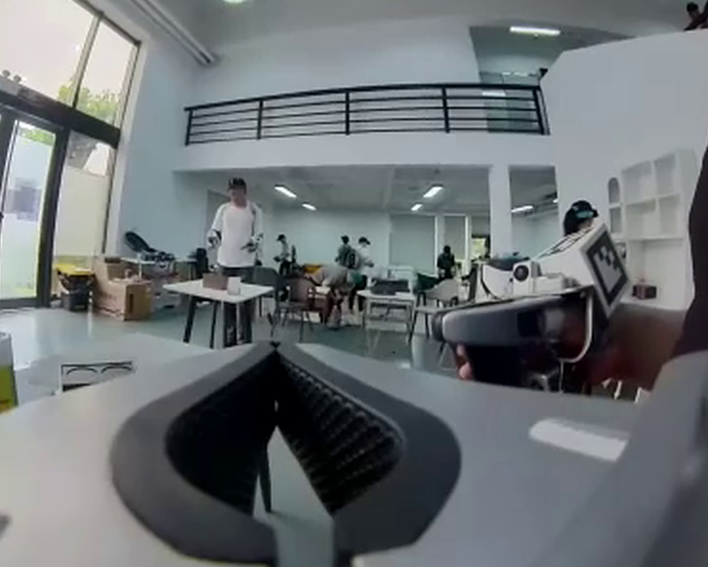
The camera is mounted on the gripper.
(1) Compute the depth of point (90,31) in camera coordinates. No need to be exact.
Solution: Roughly 1.8 m
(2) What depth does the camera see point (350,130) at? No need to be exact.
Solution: Roughly 3.9 m
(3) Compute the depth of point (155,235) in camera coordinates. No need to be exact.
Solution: Roughly 3.9 m
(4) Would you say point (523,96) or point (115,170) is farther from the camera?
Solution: Point (523,96)
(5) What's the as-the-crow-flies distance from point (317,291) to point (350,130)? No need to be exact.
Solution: Roughly 2.4 m
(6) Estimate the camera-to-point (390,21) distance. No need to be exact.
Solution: Roughly 3.6 m
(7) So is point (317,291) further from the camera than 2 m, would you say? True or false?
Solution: True
